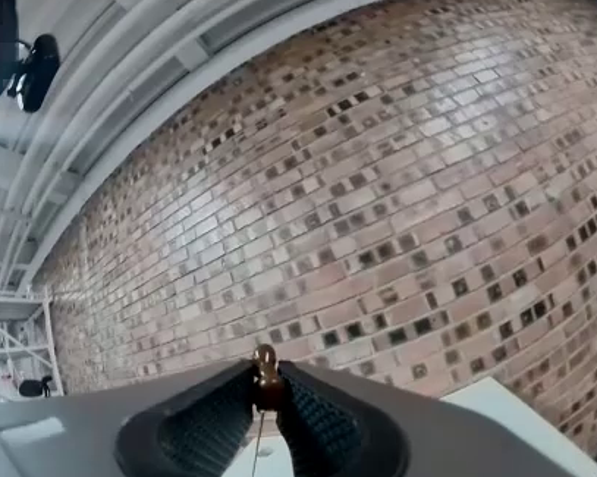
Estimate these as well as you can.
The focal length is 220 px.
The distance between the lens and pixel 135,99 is 112.6cm.
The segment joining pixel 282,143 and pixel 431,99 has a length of 57.5cm.
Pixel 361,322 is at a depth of 62.2cm.
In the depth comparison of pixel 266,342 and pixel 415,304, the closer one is pixel 415,304.
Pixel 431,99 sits 68.9cm from the camera.
